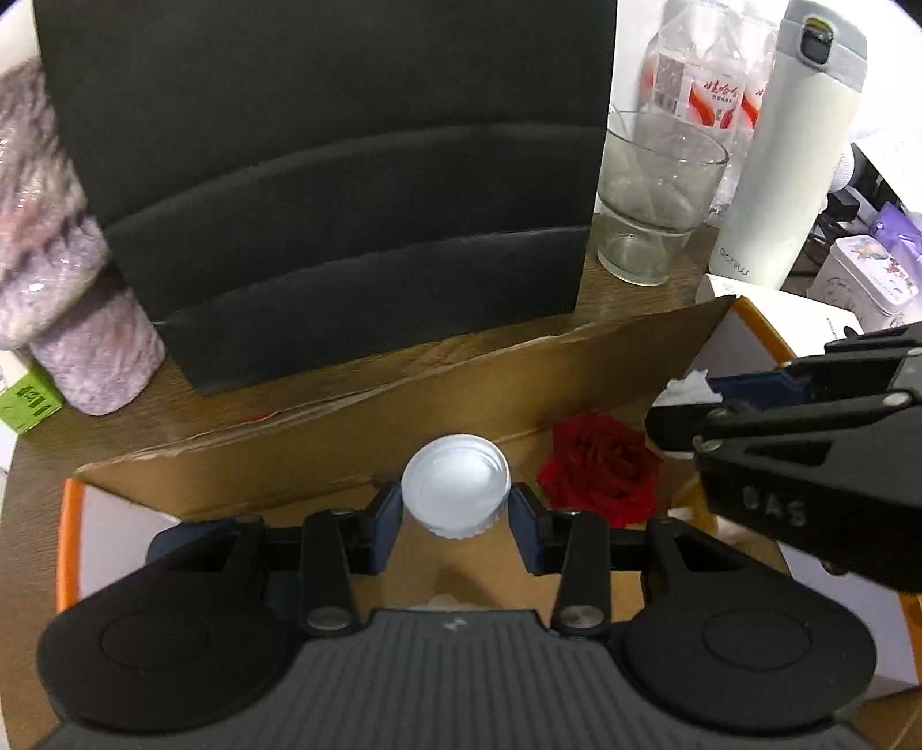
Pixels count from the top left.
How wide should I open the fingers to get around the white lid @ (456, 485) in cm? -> 3.7 cm
